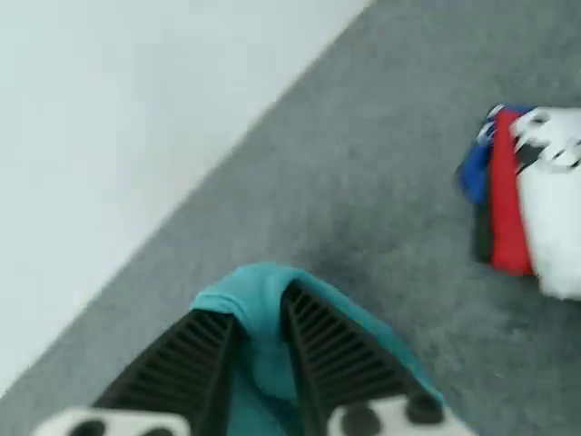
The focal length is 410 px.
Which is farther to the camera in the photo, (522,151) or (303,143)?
(303,143)

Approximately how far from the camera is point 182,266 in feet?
1.282

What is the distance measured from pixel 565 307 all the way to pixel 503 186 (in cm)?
11.2

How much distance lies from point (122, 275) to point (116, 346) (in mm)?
65

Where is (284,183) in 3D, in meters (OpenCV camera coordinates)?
(0.002, -0.030, 0.404)

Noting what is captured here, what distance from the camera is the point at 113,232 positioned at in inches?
16.48

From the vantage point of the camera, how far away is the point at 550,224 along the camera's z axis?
0.273 metres

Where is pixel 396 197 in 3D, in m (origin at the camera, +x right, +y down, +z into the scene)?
(0.104, -0.016, 0.379)

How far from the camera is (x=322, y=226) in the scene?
38.1cm

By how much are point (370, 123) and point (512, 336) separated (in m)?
0.224

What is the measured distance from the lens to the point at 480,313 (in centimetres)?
33.0

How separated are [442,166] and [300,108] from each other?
155 mm

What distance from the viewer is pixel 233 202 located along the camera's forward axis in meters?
0.407

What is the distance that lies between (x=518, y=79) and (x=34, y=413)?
549 mm

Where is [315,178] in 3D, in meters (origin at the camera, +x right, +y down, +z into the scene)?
(0.032, -0.035, 0.400)

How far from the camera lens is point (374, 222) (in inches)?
14.69

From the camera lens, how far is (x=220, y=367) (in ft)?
0.311

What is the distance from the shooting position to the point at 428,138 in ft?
1.298

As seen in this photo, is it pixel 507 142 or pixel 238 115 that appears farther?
pixel 238 115

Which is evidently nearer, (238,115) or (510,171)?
(510,171)

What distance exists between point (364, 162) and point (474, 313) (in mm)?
163
